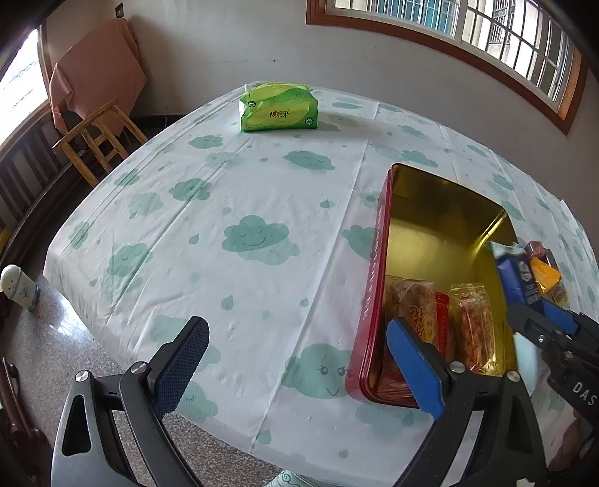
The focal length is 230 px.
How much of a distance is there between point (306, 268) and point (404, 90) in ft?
3.867

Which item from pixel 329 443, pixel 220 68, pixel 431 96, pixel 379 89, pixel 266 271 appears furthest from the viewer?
pixel 220 68

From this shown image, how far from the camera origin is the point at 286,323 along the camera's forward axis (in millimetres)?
182

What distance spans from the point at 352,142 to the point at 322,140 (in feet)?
0.164

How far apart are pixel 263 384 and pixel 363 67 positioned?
4.256ft

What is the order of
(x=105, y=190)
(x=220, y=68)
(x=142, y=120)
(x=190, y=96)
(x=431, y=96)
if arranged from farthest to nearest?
(x=142, y=120)
(x=190, y=96)
(x=220, y=68)
(x=431, y=96)
(x=105, y=190)

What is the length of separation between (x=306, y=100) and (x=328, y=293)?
0.313 meters

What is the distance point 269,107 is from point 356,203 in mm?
226

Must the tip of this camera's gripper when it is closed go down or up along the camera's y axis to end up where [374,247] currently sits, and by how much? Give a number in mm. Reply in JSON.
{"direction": "up", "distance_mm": 42}

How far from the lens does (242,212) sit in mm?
247

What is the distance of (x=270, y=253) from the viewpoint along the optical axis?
21.8 cm

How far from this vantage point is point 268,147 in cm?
32.1

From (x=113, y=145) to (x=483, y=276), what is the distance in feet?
4.149

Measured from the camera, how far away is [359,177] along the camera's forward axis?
286 mm

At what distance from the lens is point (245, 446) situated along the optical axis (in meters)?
0.125

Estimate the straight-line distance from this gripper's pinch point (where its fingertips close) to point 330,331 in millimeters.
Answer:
61

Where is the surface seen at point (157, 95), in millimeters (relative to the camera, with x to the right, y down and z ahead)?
(-1221, -1383, 1364)

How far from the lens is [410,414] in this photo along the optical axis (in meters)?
0.136

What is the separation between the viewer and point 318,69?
94.1cm

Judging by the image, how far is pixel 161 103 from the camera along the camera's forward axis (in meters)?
1.431

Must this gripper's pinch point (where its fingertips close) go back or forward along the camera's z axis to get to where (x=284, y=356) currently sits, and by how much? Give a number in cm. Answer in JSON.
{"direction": "forward", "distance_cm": 3.6}

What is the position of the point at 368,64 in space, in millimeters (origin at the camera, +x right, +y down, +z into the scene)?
(353, -948, 818)

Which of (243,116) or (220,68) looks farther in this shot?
(220,68)

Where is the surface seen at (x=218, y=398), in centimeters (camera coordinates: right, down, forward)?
(-6.1, 11.0, 14.4)

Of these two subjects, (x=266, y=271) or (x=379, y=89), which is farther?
(x=379, y=89)

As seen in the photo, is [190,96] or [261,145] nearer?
[261,145]

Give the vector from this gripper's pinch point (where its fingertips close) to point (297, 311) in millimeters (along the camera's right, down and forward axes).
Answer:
(0, 12, 57)
